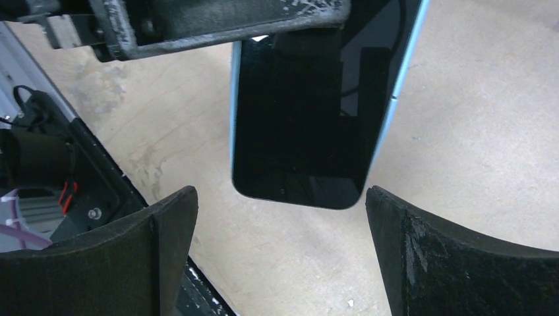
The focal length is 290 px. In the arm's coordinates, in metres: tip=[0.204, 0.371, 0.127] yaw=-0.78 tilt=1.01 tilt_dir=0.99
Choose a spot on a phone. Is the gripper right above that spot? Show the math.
Phone: at (317, 77)
Spot straight below the gripper: (282, 191)
Error right in the picture ≈ 0.024 m
Error up in the picture ≈ 0.050 m
Picture right, in the arm's axes = (cos(yaw), sin(yaw)) = (cos(-0.78), sin(-0.78)) = (0.711, -0.703)
Picture up, in the arm's axes = (-sin(yaw), cos(yaw)) = (0.703, 0.711)
Move = error right · picture right + error up · picture up = 0.024 · (0.711, -0.703) + 0.050 · (0.703, 0.711) = (0.052, 0.019) m
New position = tip + move = (0.204, 0.371) + (0.052, 0.019) = (0.256, 0.390) m
Length of the move = √(0.052² + 0.019²) = 0.055 m
Lined up (within 0.02 m)? 0.055 ≥ 0.02, so no
